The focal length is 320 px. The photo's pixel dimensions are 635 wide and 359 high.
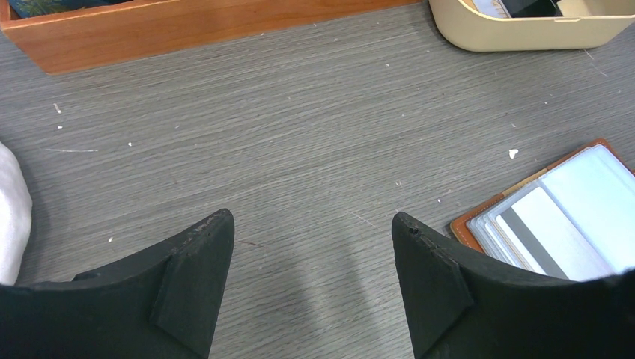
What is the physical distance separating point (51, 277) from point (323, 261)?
178mm

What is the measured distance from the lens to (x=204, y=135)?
252 mm

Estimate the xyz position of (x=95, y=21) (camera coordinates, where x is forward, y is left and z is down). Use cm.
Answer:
(23.3, 16.2, -11.7)

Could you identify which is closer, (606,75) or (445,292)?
(445,292)

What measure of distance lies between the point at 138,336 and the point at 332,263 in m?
0.164

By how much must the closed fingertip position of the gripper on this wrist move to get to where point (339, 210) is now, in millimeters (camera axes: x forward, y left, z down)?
(89, -19, 3)

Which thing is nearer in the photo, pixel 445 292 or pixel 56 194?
pixel 445 292

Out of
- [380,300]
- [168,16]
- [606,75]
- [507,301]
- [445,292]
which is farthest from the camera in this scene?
[606,75]

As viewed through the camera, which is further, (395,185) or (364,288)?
(395,185)

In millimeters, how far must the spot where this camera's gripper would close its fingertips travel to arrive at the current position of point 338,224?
89

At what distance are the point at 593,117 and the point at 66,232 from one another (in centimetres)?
43.6

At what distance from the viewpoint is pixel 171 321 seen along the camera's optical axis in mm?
86

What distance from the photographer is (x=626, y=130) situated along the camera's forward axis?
0.286 meters

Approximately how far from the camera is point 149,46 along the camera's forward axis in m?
0.267

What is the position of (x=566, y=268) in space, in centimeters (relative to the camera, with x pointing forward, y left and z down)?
(21.5, -16.7, 5.8)

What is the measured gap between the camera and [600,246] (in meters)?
0.226

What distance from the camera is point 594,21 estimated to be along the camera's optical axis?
27.4 cm

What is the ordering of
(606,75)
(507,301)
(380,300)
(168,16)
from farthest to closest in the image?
(606,75), (168,16), (380,300), (507,301)

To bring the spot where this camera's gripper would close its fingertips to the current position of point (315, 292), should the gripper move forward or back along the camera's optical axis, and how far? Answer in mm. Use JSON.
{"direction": "forward", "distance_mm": 68}

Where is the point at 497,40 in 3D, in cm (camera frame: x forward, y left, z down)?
(28.2, -15.9, -12.5)

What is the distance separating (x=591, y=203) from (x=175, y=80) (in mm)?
339

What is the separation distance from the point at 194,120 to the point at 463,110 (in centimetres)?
22.7

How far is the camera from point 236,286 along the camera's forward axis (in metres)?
0.215

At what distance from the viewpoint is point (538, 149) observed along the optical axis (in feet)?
0.891

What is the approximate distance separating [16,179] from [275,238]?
0.175 m

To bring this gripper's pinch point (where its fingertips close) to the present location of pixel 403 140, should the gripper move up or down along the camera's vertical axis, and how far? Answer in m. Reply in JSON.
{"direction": "up", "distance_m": 0.051}

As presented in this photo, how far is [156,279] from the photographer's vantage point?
0.255 feet
